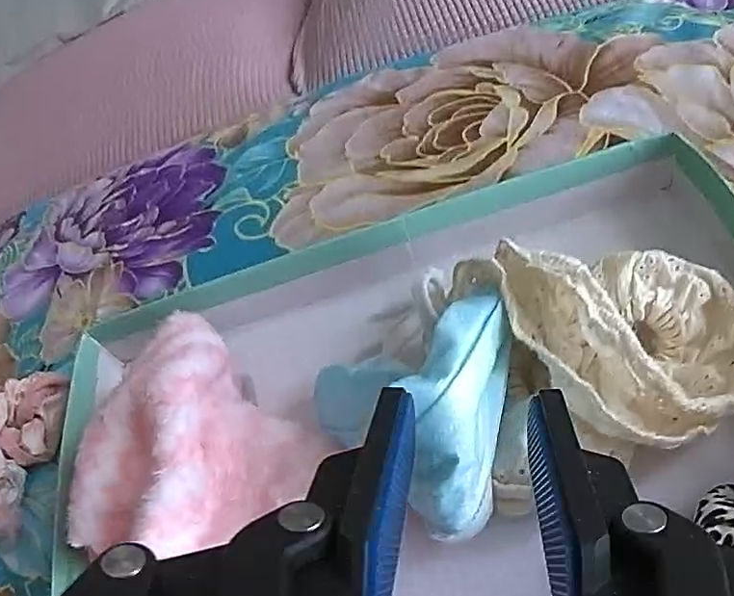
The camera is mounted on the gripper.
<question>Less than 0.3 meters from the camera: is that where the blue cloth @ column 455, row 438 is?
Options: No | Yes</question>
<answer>Yes</answer>
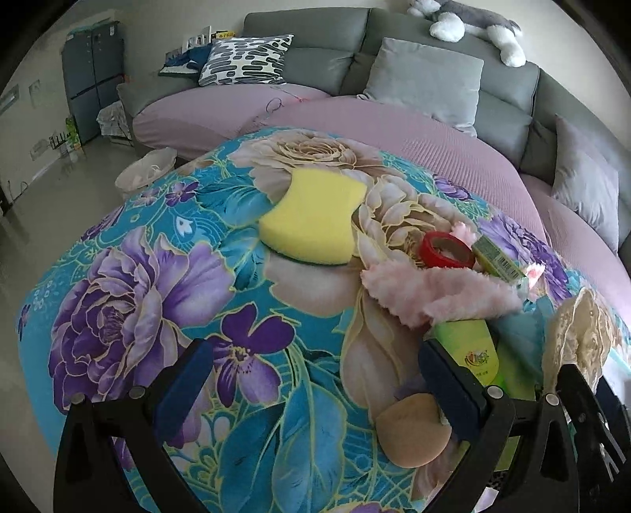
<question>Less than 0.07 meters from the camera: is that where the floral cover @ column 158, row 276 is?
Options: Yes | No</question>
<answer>No</answer>
